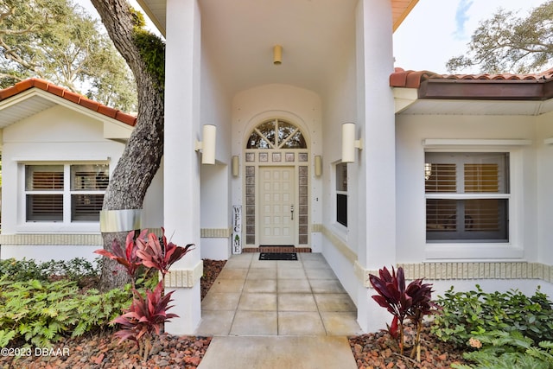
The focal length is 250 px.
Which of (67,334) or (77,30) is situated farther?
(77,30)

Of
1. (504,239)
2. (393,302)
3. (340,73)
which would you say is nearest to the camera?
(393,302)

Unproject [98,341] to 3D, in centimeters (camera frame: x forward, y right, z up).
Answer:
(300, -212, -187)

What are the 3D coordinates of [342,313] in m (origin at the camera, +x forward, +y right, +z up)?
(3.70, 0.97, -1.89)

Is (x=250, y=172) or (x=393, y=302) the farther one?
(x=250, y=172)

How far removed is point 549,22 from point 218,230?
16.0 metres

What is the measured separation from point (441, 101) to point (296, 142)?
445 cm

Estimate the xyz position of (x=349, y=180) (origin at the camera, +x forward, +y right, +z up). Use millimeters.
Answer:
(4340, 1258, 74)

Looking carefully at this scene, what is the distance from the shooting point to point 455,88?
2.90m

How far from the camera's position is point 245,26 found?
431 centimetres

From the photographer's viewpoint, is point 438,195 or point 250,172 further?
point 250,172

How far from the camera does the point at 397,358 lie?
2.66m

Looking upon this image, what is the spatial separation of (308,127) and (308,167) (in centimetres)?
112

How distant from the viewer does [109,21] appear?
3793mm

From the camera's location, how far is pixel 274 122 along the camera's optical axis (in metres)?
7.30

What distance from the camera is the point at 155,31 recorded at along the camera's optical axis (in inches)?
188

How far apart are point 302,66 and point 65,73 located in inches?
537

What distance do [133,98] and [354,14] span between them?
571 inches

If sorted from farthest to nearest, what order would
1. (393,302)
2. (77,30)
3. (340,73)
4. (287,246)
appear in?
(77,30)
(287,246)
(340,73)
(393,302)

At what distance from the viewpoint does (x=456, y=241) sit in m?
3.72

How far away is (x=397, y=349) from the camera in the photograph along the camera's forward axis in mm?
2762

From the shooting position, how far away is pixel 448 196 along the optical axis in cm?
368

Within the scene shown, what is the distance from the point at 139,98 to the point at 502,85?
16.6ft
